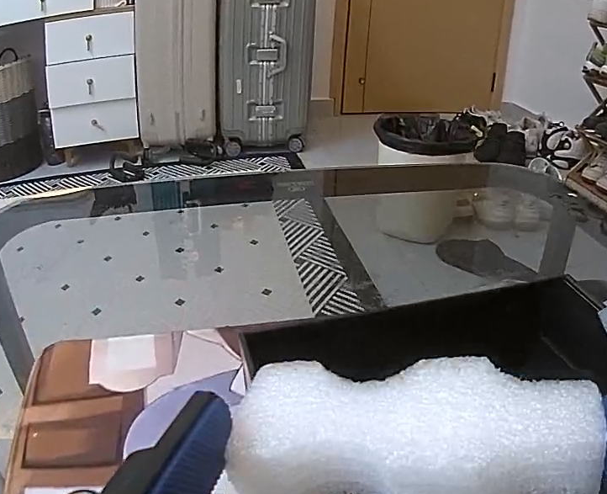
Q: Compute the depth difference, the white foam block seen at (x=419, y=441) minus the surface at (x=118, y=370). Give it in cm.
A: -19.1
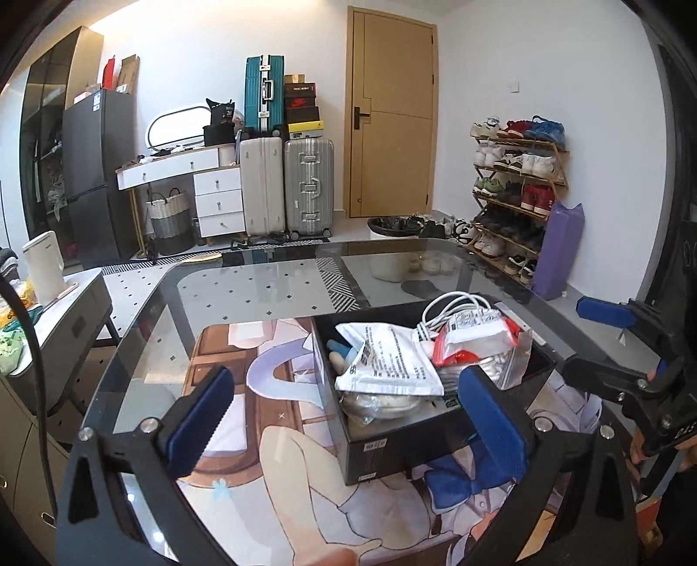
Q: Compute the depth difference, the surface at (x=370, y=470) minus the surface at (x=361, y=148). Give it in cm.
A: -203.1
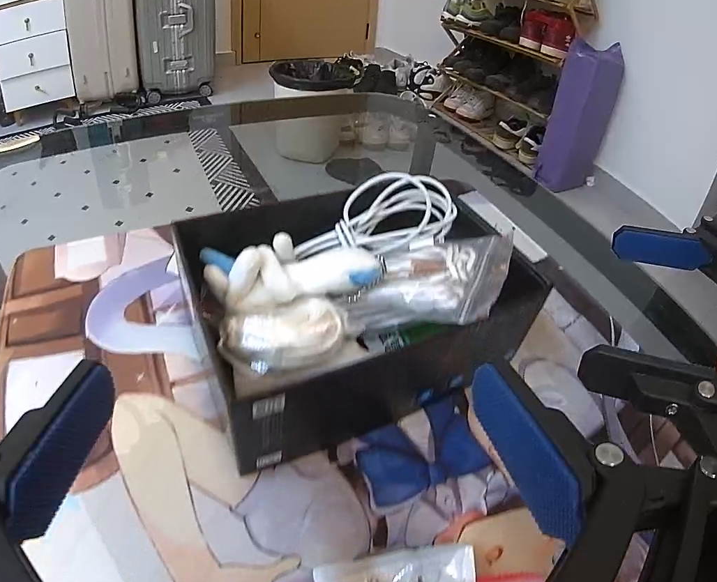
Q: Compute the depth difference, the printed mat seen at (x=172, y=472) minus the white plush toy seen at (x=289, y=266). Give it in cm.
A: -4.5
